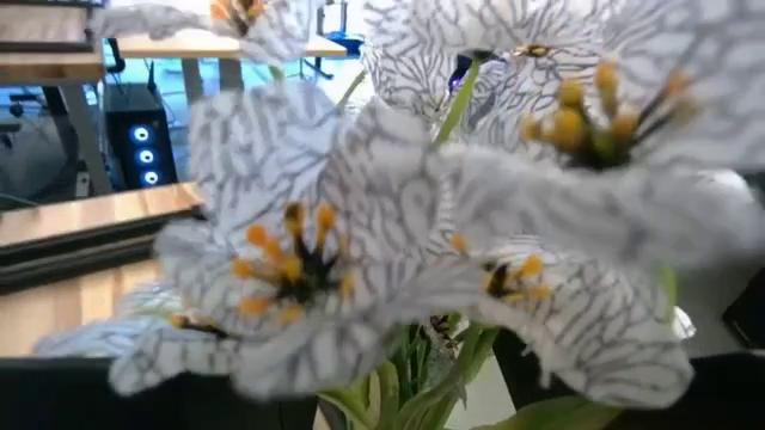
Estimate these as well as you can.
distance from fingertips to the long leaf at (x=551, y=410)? It's 0.046 m.
